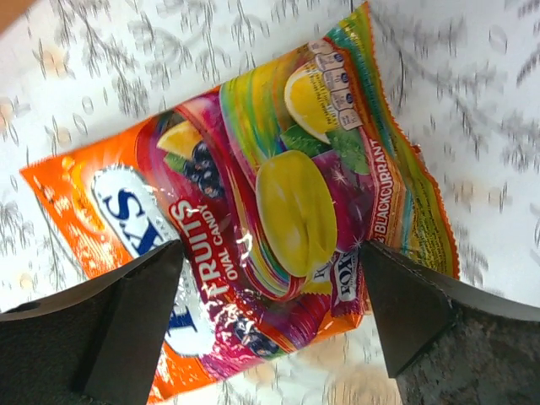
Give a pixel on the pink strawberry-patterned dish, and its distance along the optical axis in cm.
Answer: Not in frame.
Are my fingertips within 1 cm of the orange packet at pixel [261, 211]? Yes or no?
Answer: No.
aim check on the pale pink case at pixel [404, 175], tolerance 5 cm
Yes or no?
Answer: Pale pink case not visible.
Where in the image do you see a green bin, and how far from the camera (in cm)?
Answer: Not in view.
